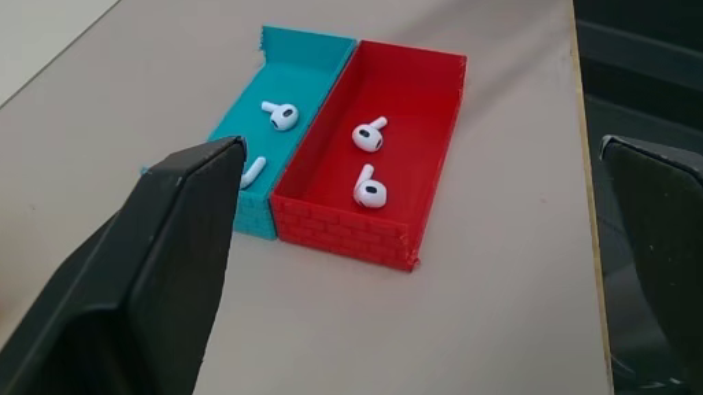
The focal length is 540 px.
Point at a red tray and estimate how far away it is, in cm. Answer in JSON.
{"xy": [414, 85], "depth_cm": 35.5}
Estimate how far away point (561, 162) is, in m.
0.304
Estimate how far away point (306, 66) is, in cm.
36.8
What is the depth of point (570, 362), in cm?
22.1
